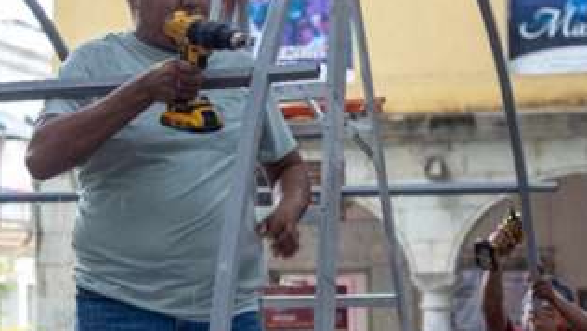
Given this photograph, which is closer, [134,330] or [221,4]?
[134,330]

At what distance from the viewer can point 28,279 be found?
49.8 metres

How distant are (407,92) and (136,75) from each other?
18103mm

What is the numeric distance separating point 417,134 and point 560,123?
1534mm

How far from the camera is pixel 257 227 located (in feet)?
14.2

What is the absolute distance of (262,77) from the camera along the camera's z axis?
11.4 feet

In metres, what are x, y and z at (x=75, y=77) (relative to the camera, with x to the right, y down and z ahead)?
(-0.45, -0.18, 4.08)

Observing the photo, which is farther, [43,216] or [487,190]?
[43,216]

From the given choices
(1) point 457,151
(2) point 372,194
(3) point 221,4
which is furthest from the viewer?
(1) point 457,151

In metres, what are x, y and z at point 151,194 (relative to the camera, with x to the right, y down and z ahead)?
(-0.30, 0.06, 4.20)

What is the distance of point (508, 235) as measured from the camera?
232 inches

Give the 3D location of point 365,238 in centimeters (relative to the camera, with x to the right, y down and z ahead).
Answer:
(86, 88, 2400)

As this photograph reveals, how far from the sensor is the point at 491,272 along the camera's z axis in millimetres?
6116

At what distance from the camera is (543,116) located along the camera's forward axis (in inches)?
840

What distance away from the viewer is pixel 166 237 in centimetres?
419

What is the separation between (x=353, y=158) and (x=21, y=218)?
1116 inches

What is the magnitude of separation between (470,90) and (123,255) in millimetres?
17626

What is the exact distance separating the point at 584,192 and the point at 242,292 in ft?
66.3

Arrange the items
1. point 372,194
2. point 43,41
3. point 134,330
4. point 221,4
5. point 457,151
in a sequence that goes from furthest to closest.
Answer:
point 43,41, point 457,151, point 372,194, point 221,4, point 134,330

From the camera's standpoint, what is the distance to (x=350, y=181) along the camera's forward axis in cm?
2143

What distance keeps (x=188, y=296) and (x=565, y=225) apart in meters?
20.4

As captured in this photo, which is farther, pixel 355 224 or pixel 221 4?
pixel 355 224

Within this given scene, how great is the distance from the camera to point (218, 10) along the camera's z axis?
5.56 metres
